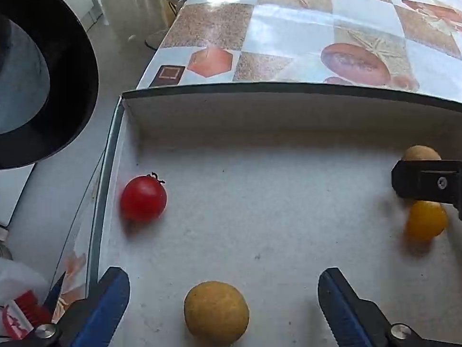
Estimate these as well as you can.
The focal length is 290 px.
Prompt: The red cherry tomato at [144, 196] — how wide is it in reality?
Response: 2.3 cm

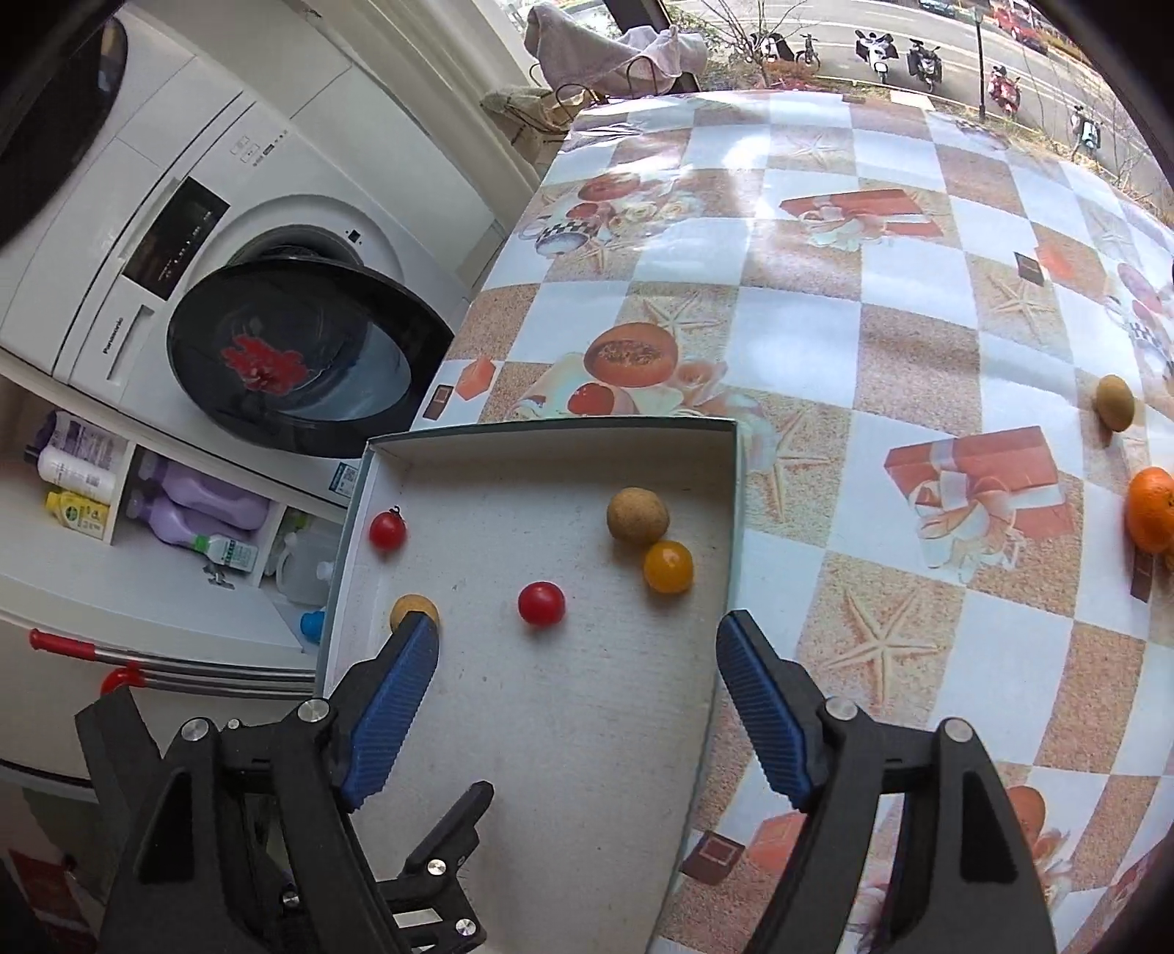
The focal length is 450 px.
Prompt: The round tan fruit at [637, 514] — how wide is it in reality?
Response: 2.5 cm

